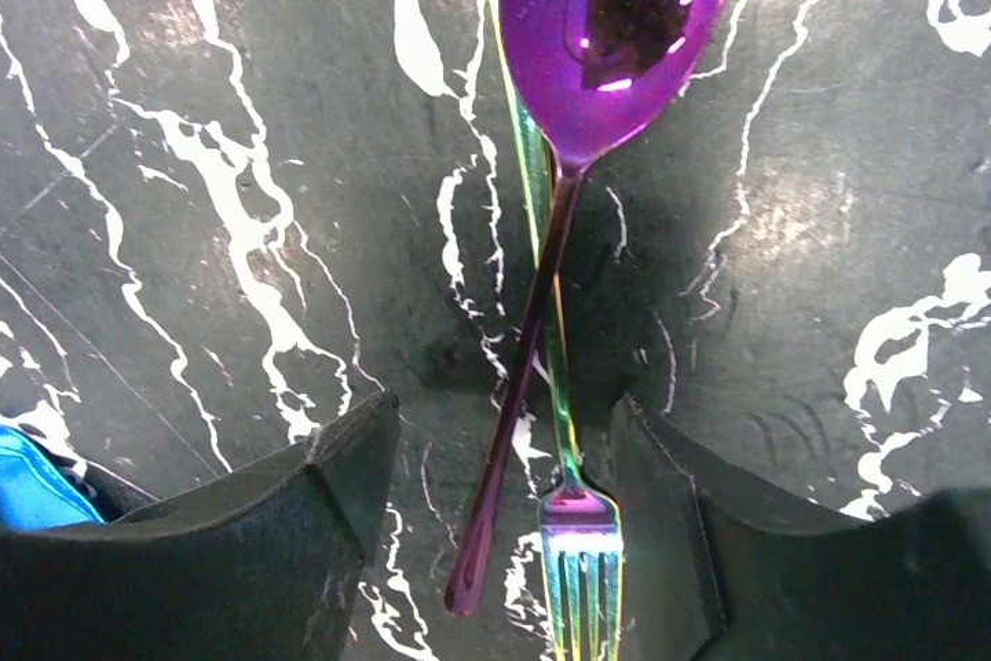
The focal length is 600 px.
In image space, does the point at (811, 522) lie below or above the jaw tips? below
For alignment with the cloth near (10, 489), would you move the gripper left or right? left
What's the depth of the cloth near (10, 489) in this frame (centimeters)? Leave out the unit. 19.6
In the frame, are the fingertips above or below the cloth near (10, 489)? above
